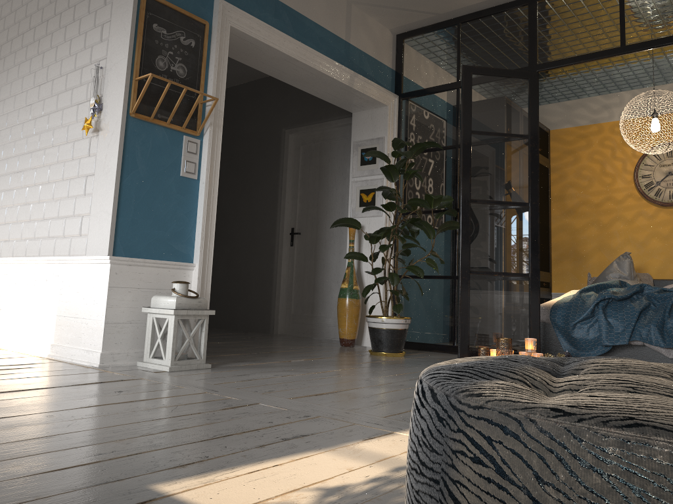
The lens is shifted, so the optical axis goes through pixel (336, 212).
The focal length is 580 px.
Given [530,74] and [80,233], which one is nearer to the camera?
[80,233]

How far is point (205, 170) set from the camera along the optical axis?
369 cm

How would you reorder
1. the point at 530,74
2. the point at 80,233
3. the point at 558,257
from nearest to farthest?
the point at 80,233, the point at 530,74, the point at 558,257

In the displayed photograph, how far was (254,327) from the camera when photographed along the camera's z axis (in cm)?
648

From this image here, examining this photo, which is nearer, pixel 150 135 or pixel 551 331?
pixel 150 135

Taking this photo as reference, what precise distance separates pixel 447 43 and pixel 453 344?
8.85 ft

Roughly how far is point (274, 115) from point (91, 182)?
11.7 feet

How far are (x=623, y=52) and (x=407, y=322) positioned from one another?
2594 mm

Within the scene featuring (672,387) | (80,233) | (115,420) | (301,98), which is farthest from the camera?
(301,98)

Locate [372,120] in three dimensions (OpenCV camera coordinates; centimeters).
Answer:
(35, -88, 554)

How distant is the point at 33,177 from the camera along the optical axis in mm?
3884

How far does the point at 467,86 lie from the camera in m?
4.64

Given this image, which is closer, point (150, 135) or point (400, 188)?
point (150, 135)

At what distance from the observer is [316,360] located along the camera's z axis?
392 cm

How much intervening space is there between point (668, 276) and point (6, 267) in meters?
6.30

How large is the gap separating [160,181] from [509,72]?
290cm

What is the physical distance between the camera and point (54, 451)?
150 centimetres

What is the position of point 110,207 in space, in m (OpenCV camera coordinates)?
(-1.25, -0.03, 3.23)

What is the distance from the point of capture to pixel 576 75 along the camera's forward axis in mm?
6441

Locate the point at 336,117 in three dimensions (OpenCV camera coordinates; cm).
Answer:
(0, -100, 616)

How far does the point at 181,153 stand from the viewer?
3.61 metres

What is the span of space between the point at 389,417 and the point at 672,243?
17.9 ft

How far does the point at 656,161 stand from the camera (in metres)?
6.48
